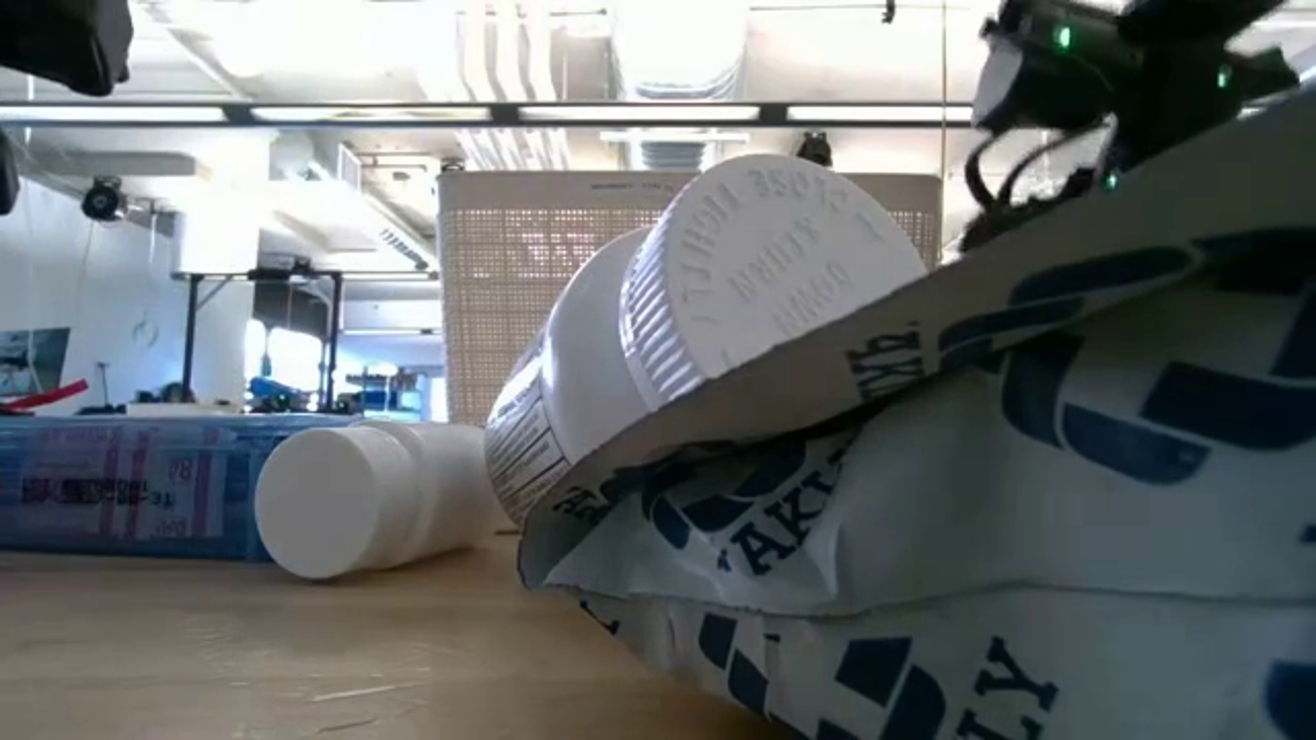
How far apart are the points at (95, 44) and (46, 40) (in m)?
0.02
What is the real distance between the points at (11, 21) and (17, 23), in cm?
0.2
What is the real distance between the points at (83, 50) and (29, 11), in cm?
1.8
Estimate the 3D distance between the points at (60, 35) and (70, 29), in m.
0.006
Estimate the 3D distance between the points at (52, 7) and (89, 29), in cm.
1.1
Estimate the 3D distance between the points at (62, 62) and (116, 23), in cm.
2.6
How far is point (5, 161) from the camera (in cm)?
28.5
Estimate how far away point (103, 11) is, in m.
0.24
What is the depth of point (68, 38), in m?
0.25
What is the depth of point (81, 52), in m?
0.25
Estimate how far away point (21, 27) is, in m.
0.24
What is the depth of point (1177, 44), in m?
0.38
